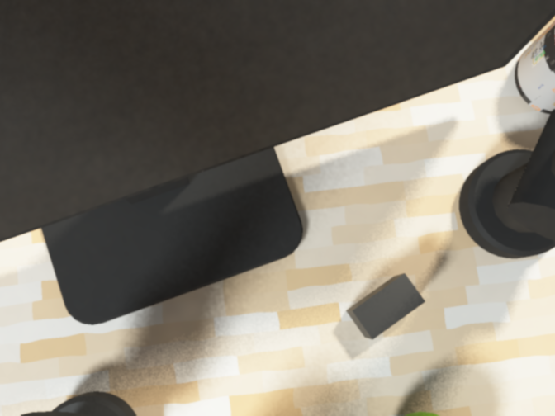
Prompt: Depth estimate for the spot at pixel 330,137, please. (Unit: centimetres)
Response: Close to 58.1 cm.

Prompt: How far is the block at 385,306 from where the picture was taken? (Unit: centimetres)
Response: It's about 51.4 cm away.

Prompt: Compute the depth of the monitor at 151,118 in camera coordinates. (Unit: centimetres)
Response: Around 34.1 cm.

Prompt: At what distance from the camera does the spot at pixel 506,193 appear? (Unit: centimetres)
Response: That's 50.6 cm.

